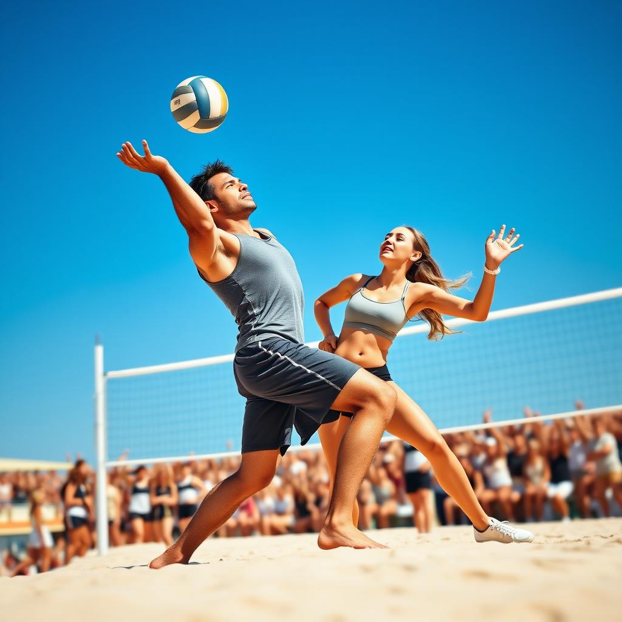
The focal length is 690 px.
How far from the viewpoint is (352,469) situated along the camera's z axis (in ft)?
9.23

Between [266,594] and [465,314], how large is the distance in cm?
225

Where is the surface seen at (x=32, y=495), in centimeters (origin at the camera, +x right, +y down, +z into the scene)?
(-391, 260, 971)

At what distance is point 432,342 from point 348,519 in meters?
4.95

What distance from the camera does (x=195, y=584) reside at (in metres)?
2.03

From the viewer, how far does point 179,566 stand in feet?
8.54

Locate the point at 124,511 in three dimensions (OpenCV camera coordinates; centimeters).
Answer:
(-315, 339, 1172)

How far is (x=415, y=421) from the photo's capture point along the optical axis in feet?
11.7

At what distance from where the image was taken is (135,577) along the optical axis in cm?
222

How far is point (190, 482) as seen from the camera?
1009 cm

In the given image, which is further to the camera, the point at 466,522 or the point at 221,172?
the point at 466,522

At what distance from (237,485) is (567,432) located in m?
6.86

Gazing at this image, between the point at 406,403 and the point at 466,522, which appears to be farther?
the point at 466,522

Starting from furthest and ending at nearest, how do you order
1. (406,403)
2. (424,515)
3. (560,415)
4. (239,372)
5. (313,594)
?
(424,515), (560,415), (406,403), (239,372), (313,594)

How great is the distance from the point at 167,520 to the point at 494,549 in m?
8.33

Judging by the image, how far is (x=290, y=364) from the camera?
2914 millimetres

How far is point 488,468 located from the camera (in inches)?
362

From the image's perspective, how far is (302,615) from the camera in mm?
1672

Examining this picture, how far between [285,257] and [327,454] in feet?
3.59

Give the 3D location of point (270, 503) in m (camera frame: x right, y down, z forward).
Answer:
(-0.64, 3.05, 10.93)

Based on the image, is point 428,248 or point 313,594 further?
point 428,248

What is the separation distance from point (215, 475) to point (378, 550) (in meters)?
9.11

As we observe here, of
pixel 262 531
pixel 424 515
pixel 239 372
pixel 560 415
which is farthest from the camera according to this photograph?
pixel 262 531
